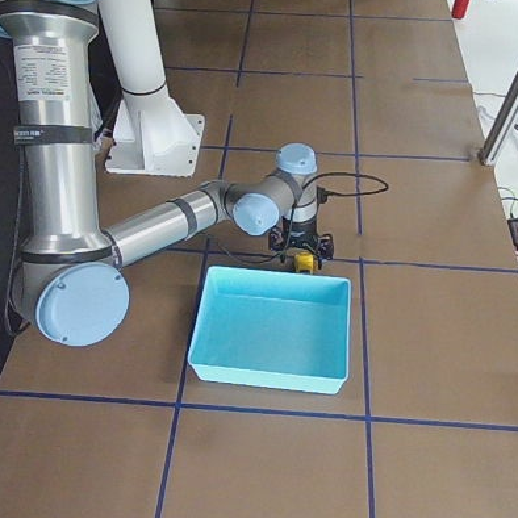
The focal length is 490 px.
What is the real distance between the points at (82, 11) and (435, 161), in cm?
112.9
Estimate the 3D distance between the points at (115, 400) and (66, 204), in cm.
54.5
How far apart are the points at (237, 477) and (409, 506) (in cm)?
32.9
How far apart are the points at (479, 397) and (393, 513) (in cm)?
30.8
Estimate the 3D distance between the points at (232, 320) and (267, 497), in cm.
38.9
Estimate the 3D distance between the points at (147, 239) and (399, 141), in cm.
95.6
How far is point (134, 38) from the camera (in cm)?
115.3
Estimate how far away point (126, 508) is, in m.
0.911
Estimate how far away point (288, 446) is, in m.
0.975
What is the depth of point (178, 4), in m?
1.976
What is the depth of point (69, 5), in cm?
55.9
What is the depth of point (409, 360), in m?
1.083
